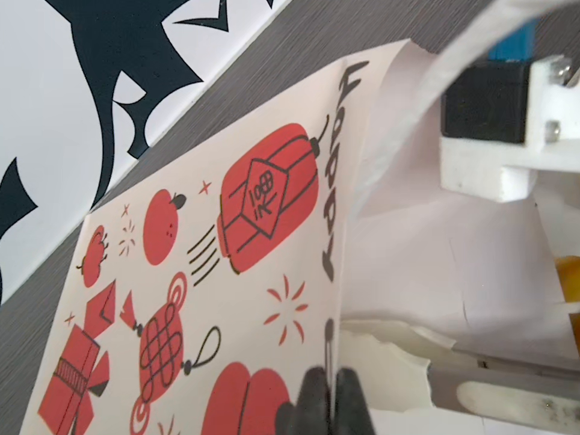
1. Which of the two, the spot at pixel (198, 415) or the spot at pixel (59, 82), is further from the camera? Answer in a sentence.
Between the spot at pixel (198, 415) and the spot at pixel (59, 82), the object deeper in the scene is the spot at pixel (59, 82).
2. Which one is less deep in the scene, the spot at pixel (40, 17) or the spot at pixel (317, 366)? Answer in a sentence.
Checking the spot at pixel (40, 17) against the spot at pixel (317, 366), the one with less depth is the spot at pixel (317, 366).
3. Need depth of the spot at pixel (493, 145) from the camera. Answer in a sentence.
The spot at pixel (493, 145) lies at roughly 12.5 centimetres from the camera.
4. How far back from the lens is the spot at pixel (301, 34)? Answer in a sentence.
The spot at pixel (301, 34) is at a depth of 43.3 centimetres.
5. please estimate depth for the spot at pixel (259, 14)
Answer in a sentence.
The spot at pixel (259, 14) has a depth from the camera of 48.7 centimetres.
